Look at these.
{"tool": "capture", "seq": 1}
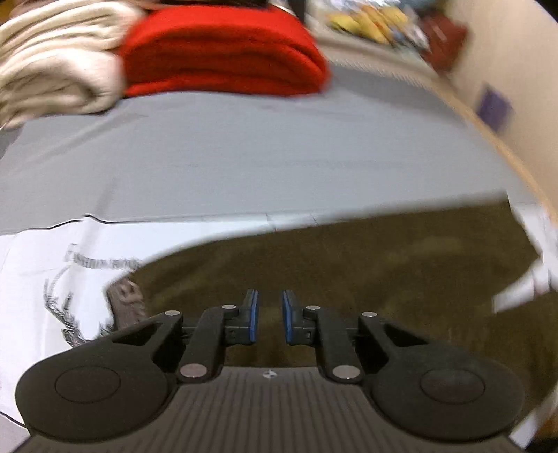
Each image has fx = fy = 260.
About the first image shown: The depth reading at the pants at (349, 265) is 334 millimetres.
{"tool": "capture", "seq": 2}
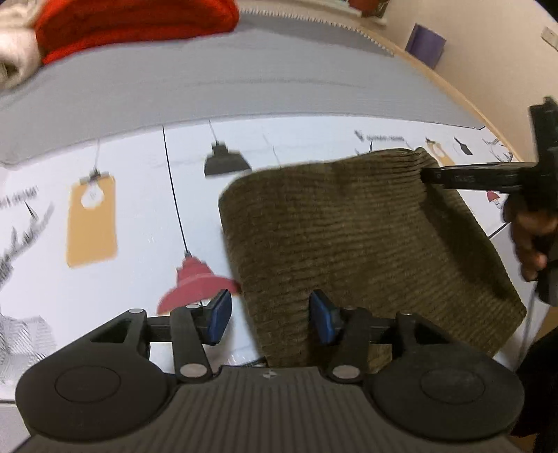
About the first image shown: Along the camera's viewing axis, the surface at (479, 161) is 684 millimetres out.
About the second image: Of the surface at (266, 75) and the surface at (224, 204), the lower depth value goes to the surface at (224, 204).
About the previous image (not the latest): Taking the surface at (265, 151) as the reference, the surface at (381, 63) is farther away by 539 millimetres.
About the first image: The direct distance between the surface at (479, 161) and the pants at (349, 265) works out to 795 millimetres.
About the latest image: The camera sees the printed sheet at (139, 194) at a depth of 250 millimetres.
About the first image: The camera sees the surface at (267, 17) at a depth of 522 millimetres.
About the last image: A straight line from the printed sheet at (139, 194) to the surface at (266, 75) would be 372 millimetres long.
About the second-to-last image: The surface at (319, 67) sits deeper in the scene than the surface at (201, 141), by 103 millimetres.
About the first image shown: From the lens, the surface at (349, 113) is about 666 millimetres away.
